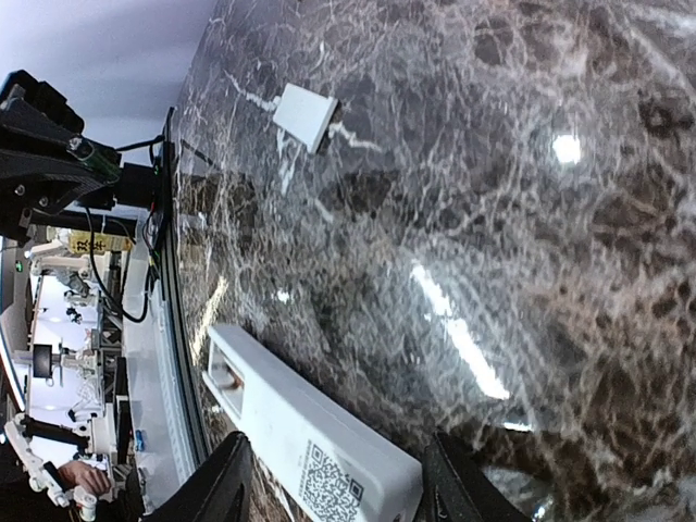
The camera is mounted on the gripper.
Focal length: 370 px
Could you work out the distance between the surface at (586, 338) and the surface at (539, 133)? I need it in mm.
My estimate is 51 millimetres.

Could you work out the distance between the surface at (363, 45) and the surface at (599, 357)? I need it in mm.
My estimate is 148 millimetres.

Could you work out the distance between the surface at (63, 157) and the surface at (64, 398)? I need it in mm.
My estimate is 3524 millimetres.

